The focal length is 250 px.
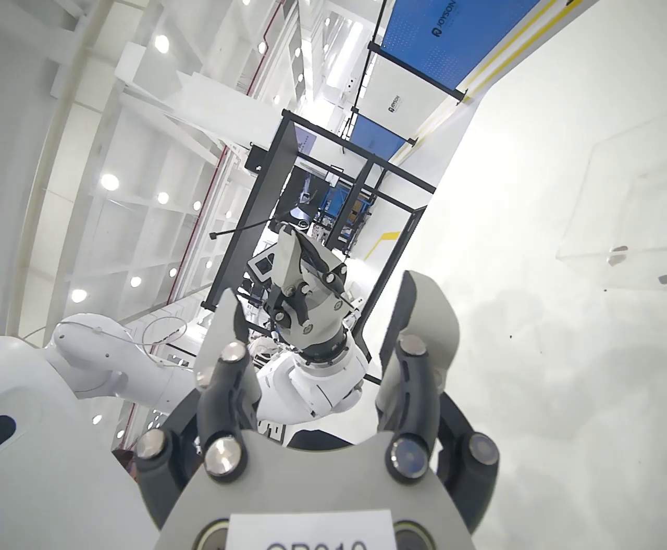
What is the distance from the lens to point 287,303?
21.2 centimetres

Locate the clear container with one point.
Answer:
[615, 198]

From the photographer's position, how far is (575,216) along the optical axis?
202mm

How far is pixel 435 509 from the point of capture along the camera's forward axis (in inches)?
2.15

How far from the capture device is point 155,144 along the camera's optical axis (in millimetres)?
3013

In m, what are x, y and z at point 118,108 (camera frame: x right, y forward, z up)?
(-2.015, 2.315, 1.721)

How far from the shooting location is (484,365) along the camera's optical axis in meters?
0.235

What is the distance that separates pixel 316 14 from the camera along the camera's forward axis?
3836 millimetres

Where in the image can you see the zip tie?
(244,227)

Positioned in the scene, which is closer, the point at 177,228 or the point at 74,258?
the point at 74,258

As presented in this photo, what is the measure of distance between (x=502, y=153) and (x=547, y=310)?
0.277 m

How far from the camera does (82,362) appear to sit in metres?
0.379

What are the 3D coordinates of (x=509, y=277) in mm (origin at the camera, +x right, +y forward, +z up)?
(194, 249, 2)

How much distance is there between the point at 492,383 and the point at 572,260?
12.6 centimetres

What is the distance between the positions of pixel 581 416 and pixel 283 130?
0.964 meters

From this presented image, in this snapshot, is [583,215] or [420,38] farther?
[420,38]

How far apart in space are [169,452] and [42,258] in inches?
139.21

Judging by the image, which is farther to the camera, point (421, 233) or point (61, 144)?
point (61, 144)

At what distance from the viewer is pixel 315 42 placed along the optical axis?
4.290m
